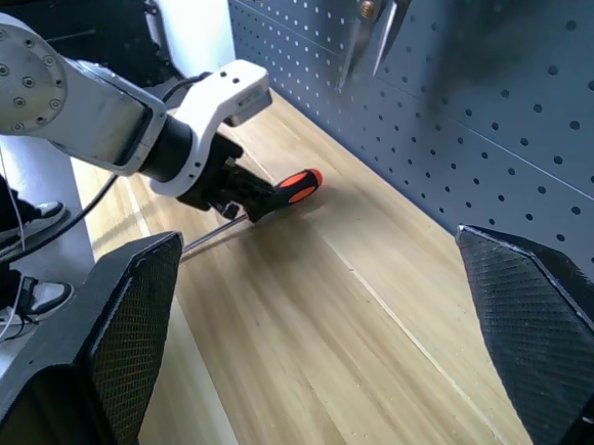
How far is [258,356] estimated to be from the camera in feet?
0.923

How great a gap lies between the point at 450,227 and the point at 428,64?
0.150m

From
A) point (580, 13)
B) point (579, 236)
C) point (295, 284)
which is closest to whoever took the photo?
point (580, 13)

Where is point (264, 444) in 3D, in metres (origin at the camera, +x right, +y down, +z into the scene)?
(-0.019, 0.132, 0.240)

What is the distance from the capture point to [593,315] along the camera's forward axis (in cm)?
6.4

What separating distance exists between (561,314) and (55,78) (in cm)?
24.0

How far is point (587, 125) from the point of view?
238 mm

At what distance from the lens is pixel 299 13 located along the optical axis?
1.519 ft

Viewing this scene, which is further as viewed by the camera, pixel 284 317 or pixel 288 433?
pixel 284 317

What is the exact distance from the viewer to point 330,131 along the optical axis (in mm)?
509

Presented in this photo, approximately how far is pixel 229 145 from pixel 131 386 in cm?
26.2

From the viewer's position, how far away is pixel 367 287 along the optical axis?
12.84 inches

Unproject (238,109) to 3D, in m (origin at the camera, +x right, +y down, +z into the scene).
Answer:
(-0.043, -0.084, 0.296)

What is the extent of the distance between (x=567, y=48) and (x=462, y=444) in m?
0.237

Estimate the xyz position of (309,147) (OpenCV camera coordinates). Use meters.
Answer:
(0.016, -0.090, 0.481)

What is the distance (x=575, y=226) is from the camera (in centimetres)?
27.2

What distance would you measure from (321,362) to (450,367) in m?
0.087

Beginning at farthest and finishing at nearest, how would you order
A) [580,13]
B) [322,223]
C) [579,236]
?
[322,223], [579,236], [580,13]

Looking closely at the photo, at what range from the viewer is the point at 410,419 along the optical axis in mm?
251

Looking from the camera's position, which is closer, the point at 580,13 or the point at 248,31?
the point at 580,13

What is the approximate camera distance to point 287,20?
495 mm

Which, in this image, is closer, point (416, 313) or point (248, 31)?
point (416, 313)
